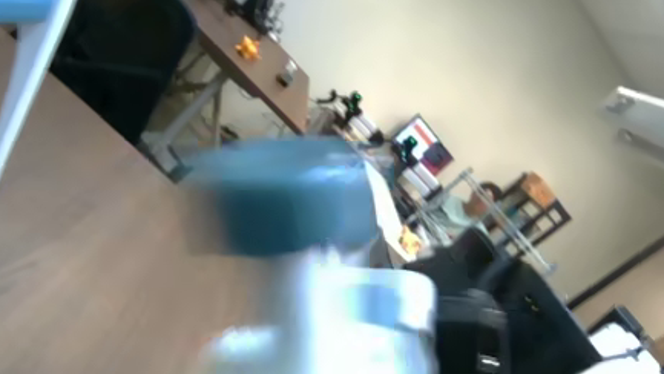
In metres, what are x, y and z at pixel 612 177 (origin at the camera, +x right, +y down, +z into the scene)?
(2.318, -0.080, 4.092)

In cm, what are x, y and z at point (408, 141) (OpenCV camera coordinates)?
(59.2, -34.3, 386.6)

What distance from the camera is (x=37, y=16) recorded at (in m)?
0.437

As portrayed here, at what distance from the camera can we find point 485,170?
4.149 metres

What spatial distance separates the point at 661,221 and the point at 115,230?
4678mm

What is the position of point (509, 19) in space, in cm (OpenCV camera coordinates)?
(133.0, -124.8, 379.3)

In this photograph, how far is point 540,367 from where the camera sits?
212 millimetres

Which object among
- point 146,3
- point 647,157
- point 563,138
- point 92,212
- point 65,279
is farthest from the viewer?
point 563,138

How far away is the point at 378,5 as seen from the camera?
12.295ft

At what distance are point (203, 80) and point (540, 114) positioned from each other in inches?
103.52

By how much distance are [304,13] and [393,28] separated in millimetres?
669

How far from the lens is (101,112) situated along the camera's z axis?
3.786 feet

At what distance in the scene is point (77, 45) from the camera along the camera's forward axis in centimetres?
109.2

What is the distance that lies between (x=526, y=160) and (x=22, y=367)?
163.16 inches

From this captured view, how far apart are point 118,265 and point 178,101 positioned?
2.417 metres

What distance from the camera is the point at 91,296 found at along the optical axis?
0.554 m

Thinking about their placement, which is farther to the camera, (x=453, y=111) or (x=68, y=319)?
(x=453, y=111)

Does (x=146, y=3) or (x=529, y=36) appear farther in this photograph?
(x=529, y=36)

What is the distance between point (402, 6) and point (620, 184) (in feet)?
7.570

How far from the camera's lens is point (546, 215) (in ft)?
13.286

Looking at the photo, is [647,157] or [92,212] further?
[647,157]

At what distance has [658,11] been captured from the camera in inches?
120.77

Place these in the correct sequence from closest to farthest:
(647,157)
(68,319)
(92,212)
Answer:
(68,319) < (92,212) < (647,157)
